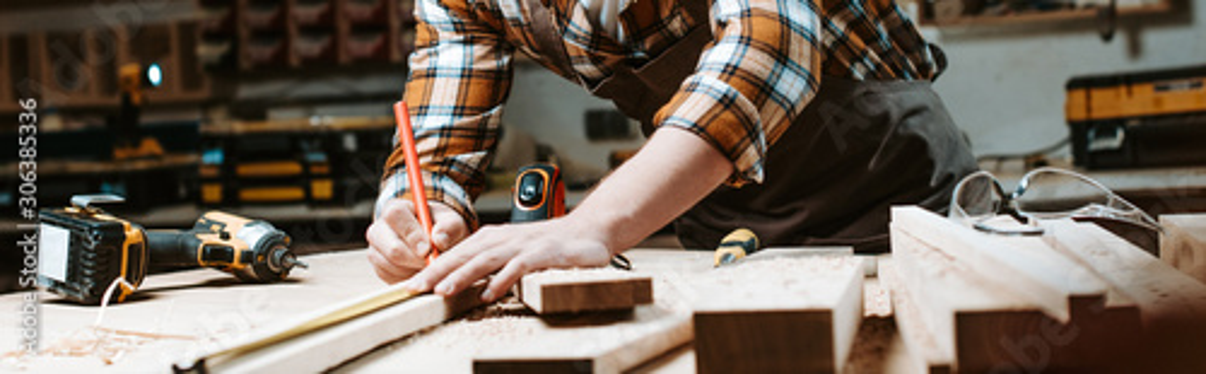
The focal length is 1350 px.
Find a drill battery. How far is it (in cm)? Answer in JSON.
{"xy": [90, 254], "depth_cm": 126.6}
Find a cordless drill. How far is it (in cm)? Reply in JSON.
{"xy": [136, 249], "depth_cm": 131.1}
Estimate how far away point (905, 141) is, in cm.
159.9
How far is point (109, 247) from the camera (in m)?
1.276
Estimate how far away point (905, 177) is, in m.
1.629
